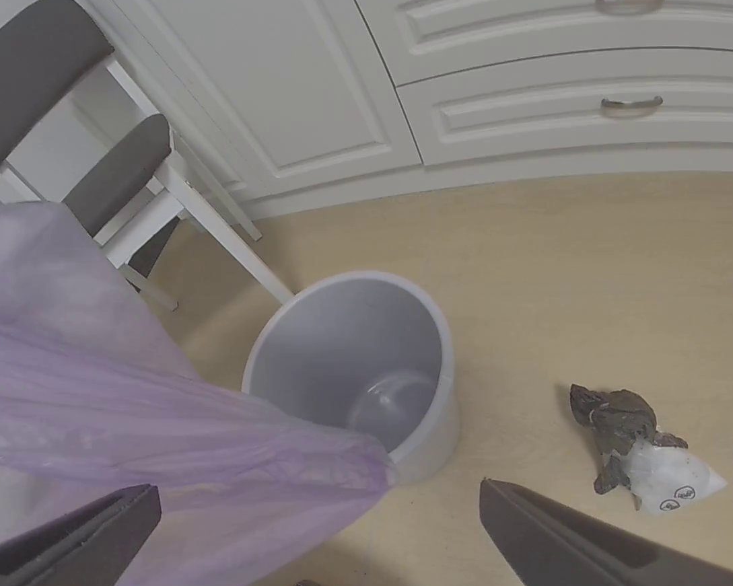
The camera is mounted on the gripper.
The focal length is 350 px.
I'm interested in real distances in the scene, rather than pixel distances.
Say how far pixel x=436, y=66 is from pixel x=193, y=224.
Answer: Somewhere around 1.000 m.
Estimate the camera's range to pixel x=193, y=224.
Answer: 1.178 m, roughly.
I'd like to know the distance between pixel x=346, y=27 and pixel x=295, y=172.
Answer: It's about 0.366 m.
What's the distance from my viewpoint to pixel x=524, y=300?
Answer: About 0.559 m.
Range to pixel x=295, y=172?
Answer: 0.800 m or so.
Tell me the distance from the viewpoint to pixel x=464, y=295.
Answer: I'd estimate 0.608 m.
I'd like the distance from the camera to pixel x=436, y=66.
Answer: It's about 0.533 m away.
Measure the straight-line distance from pixel x=524, y=300 to pixel x=464, y=295.
Answer: They're about 0.103 m apart.
